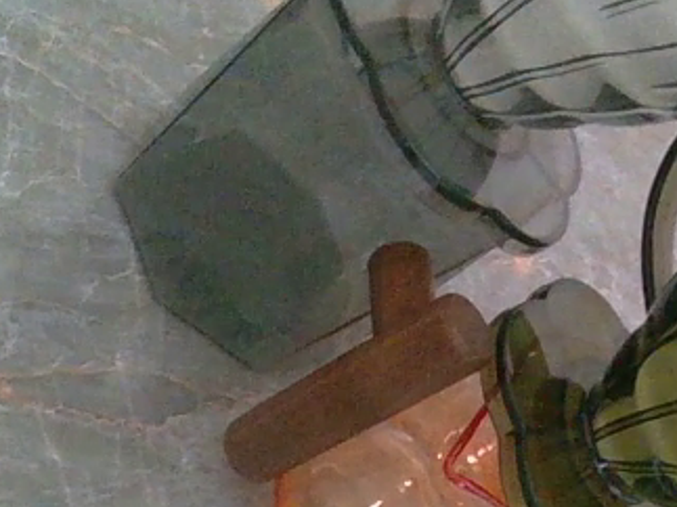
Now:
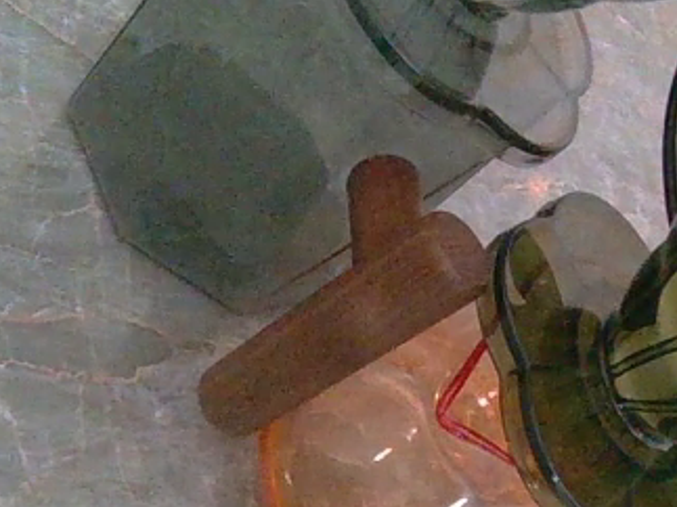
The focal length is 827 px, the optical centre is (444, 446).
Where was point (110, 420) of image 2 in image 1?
[142, 463]
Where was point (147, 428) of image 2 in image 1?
[174, 472]
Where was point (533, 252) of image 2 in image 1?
[526, 329]
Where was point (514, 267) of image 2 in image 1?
[511, 341]
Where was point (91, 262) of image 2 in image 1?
[131, 322]
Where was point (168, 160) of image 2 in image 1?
[208, 235]
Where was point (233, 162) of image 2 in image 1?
[268, 241]
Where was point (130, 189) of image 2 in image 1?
[170, 258]
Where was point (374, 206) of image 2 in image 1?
[392, 285]
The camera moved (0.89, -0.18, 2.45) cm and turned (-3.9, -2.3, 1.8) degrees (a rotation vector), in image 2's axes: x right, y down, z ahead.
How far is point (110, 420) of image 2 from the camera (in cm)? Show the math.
Match in image 1: (142, 463)
Lens distortion: small
With the camera's turn undone = (142, 463) rotated by (3.9, 2.3, -1.8) degrees = (179, 416)
Parallax in x = 179 − 110 = 69 px
Pixels from centre = 179 − 444 = -265 px
Depth = (focal length × move right − pixels from centre × move ahead) ÷ parallax = (827 × 0.89 − (-265) × 2.45) ÷ 69 = (736.03 − (-649.25)) ÷ 69 = 1385.28 ÷ 69 = 20.1 cm
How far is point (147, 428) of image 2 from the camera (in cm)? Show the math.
Match in image 1: (174, 472)
Lens distortion: small
With the camera's turn undone = (174, 472) rotated by (3.9, 2.3, -1.8) degrees = (210, 424)
Parallax in x = 210 − 147 = 63 px
Pixels from centre = 210 − 444 = -234 px
Depth = (focal length × move right − pixels from centre × move ahead) ÷ parallax = (827 × 0.89 − (-234) × 2.45) ÷ 63 = (736.03 − (-573.3)) ÷ 63 = 1309.33 ÷ 63 = 20.8 cm
